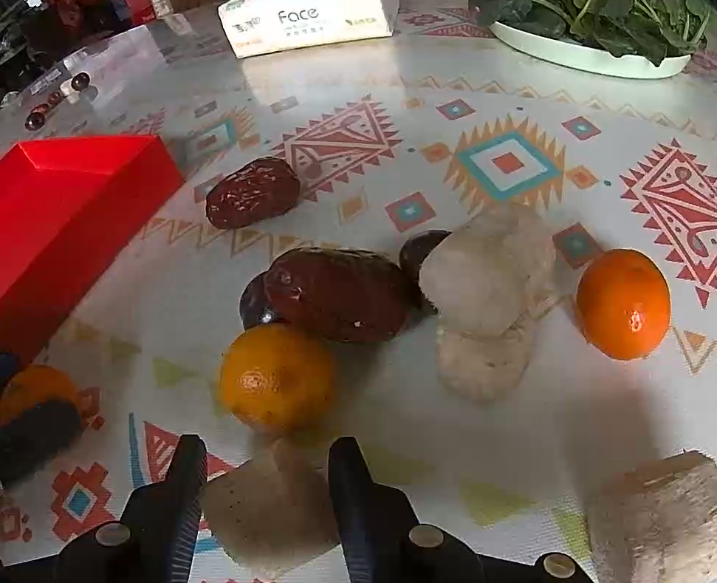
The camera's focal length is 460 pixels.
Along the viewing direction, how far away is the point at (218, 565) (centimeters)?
10.9 cm
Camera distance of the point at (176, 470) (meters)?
0.090 m
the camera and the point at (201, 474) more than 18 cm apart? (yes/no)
no
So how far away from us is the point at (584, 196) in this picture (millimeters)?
175 mm
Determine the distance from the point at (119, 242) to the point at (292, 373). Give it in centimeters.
15.0 cm
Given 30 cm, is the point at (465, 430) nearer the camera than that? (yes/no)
yes
